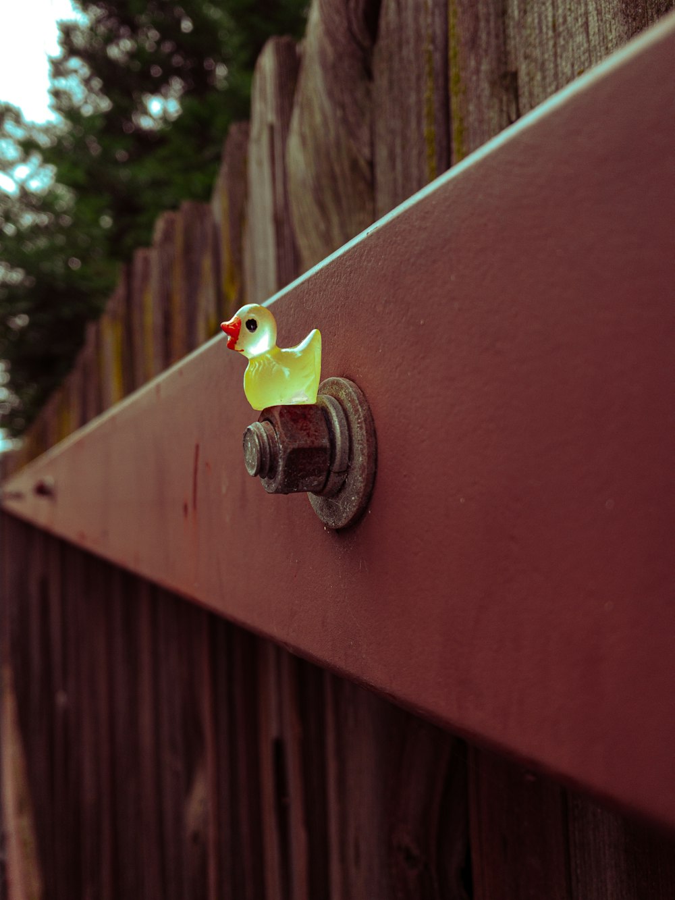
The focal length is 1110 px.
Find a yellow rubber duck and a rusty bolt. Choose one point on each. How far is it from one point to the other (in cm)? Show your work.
Yellow rubber duck: at (273, 360), depth ≈ 25.8 cm
Rusty bolt: at (289, 449), depth ≈ 23.7 cm
Offset in the image plane ≈ 2.1 cm
Depth offset = 25.8 - 23.7 = 2.1 cm
Straight-line distance = √(offset in the image plane² + depth offset²) = √(2.1² + 2.1²) = 3.0 cm
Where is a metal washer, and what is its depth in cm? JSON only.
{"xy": [356, 457], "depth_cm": 24.1}
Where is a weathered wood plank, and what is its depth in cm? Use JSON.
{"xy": [269, 175], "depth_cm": 53.8}
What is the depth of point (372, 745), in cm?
40.7
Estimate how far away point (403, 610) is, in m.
0.229
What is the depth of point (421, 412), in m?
0.222
